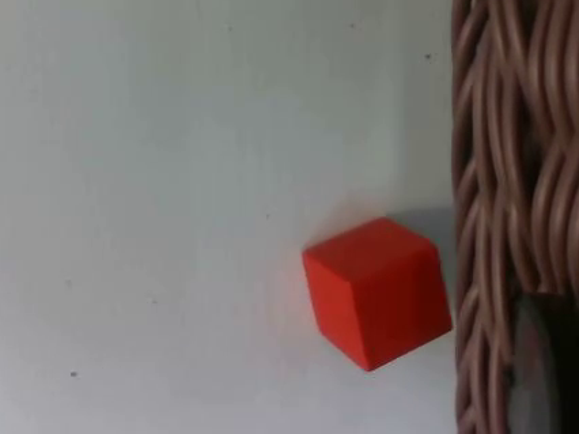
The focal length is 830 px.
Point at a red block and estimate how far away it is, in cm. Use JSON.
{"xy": [375, 291], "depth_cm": 22.9}
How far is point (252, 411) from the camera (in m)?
0.251
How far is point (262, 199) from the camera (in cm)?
24.1
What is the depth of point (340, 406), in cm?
26.5
